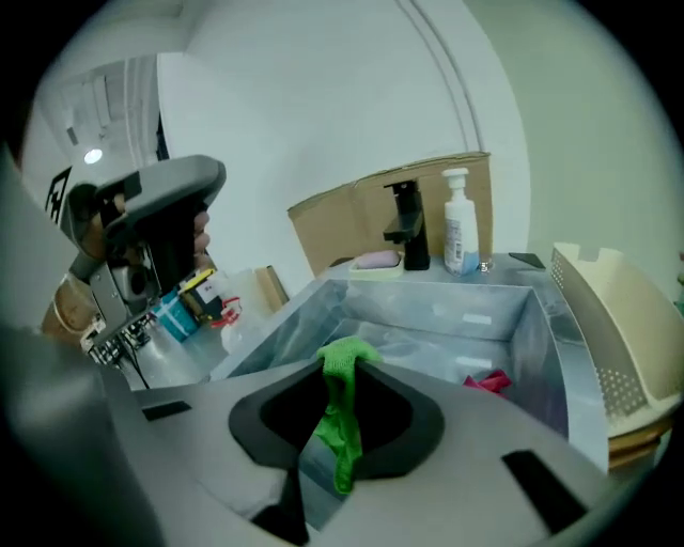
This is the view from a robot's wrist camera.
Q1. Which of these is closer to the viewer: the surface at (246,332) or the surface at (395,392)?
A1. the surface at (395,392)

Q2. Between the surface at (395,392) and the surface at (296,312), how far is it (centimetres)? No need to be exact. Say it as you would aloud.
A2. twenty-nine centimetres

Q3. How far away does the surface at (355,198) sit from the point where this was shot (centimetres)? No need to be exact. Say it as you would aloud.
A3. forty centimetres

Q4. Which is nearer to us in this shot, the surface at (449,265) or the surface at (360,159)?
A4. the surface at (449,265)

Q5. What's the z-distance of the surface at (328,232) from the camera (centimetres)? No need to be exact. Say it as you would aloud.
A5. fifty-two centimetres

Q6. Say the depth of the surface at (296,312). Use centimetres. No need to be exact. Say it as you would aloud.
A6. thirty-three centimetres

